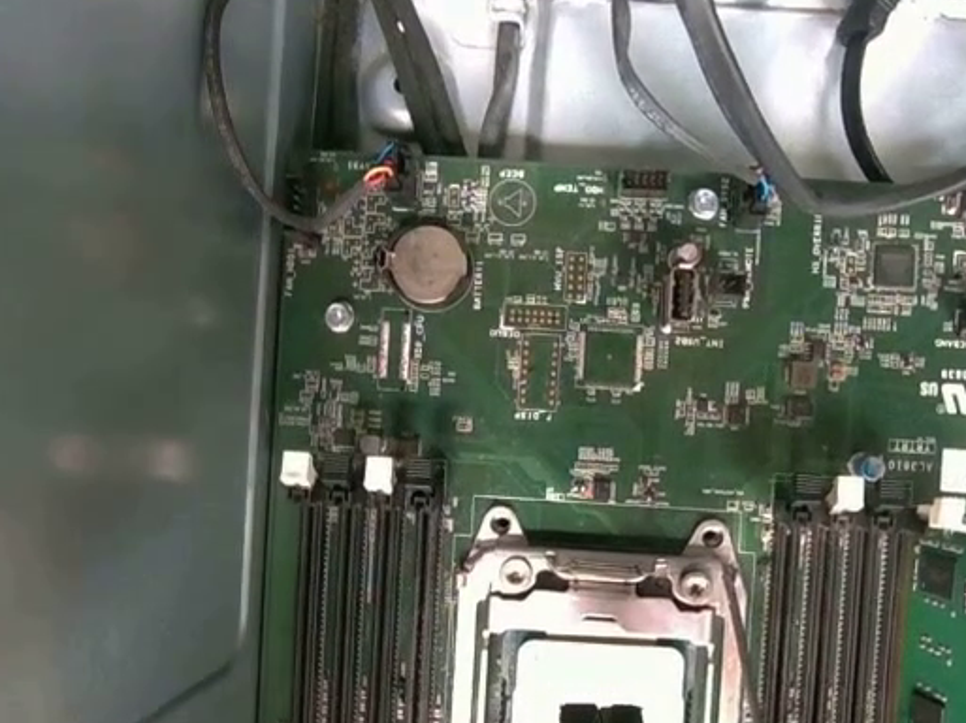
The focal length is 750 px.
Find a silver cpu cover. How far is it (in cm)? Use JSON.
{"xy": [629, 627], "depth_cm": 19.1}
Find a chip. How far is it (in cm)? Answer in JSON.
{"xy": [893, 273], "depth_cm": 19.7}
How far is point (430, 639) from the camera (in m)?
0.20
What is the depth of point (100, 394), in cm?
13.1
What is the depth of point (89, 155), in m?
0.12
